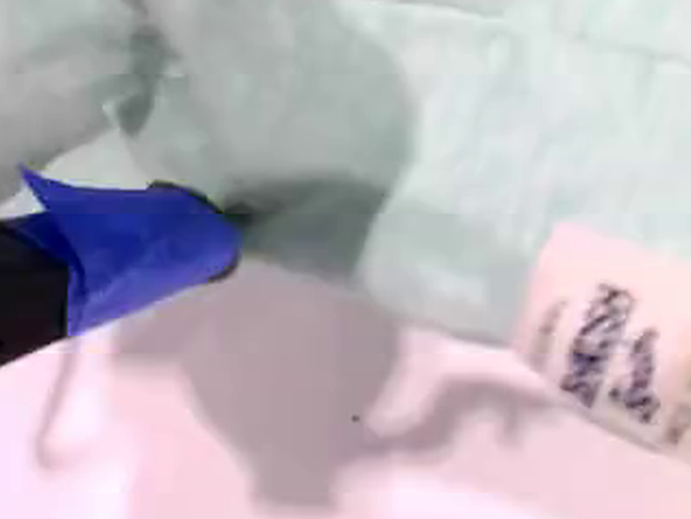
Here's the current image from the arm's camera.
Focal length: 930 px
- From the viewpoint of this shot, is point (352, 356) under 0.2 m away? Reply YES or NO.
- YES
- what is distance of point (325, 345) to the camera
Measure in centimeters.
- 13.1 cm
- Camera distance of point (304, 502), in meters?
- 0.133 m
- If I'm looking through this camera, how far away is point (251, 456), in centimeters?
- 13.7 cm
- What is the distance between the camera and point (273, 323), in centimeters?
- 13.6 cm
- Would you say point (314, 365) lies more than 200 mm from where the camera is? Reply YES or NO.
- NO
